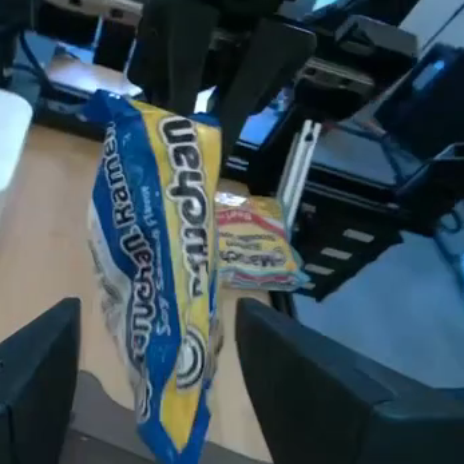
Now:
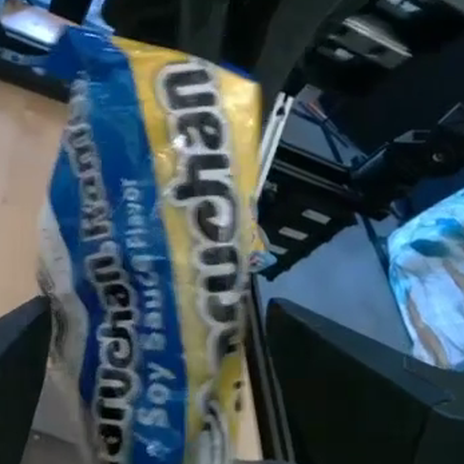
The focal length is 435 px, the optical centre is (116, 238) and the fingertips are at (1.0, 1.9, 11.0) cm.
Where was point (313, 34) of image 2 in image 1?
[269, 83]
